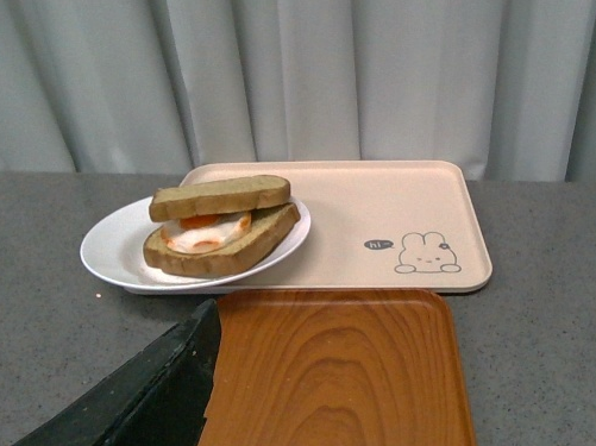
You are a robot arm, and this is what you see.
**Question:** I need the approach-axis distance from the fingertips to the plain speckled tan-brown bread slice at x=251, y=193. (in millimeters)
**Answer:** 333 mm

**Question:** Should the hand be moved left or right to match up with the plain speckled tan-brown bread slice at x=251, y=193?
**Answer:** left

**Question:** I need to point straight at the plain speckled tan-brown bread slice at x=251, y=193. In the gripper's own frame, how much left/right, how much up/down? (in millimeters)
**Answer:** left by 123 mm, down by 154 mm

